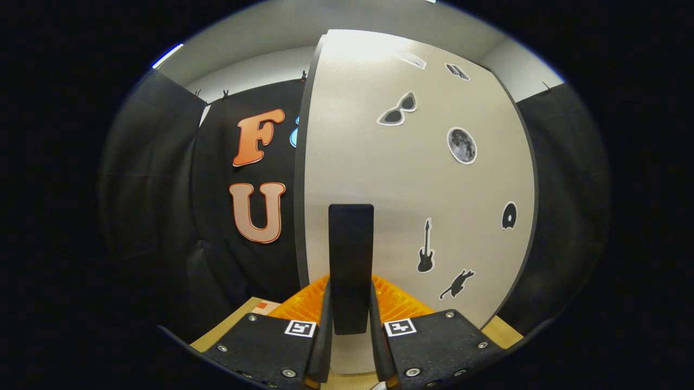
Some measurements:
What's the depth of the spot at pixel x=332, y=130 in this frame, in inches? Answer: About 5.7 in.
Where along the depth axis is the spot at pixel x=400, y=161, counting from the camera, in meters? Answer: About 0.150 m.
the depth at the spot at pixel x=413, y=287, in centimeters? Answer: About 15.5 cm.
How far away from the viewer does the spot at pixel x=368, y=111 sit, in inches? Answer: About 5.8 in.
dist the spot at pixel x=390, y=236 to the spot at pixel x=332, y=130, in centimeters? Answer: About 12.0 cm.
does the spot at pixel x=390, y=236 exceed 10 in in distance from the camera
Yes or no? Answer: No.
